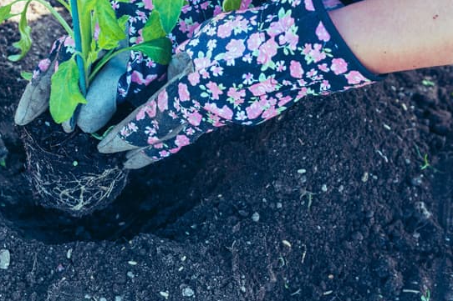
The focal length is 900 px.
### From this photo, how wide is the exposed root ball? Give it in m. A rough figure will do.
0.07

### What's the spatial distance between the floral gardening glove located at (240, 76) and the exposed root ball located at (69, 169)? Give it in m. A rough figure will do.
0.19

### What's the camera depth reading for the floral gardening glove located at (240, 76)? Give it in m. A rough figure will do.
0.67

